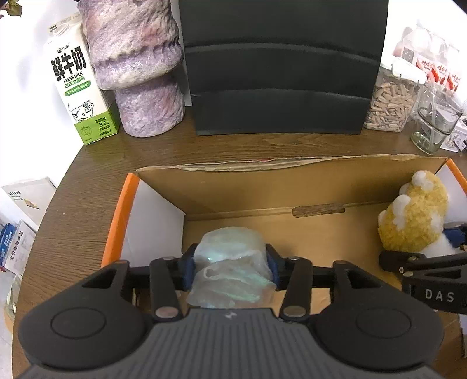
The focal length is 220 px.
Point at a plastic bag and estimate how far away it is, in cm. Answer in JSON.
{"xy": [234, 275], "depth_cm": 10.2}
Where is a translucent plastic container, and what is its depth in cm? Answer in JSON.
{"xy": [399, 79], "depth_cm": 21.6}
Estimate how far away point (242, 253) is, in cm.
11.5
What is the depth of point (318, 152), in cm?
27.2
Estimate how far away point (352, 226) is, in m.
0.19
